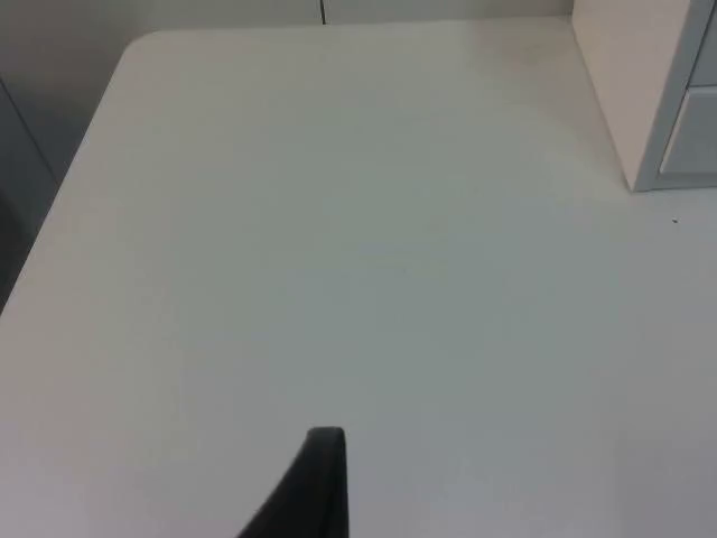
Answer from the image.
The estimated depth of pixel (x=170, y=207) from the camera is 58.3 cm.
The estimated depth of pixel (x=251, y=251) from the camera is 54.3 cm.
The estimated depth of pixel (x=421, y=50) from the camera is 71.2 cm.
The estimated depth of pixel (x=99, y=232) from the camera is 56.8 cm.
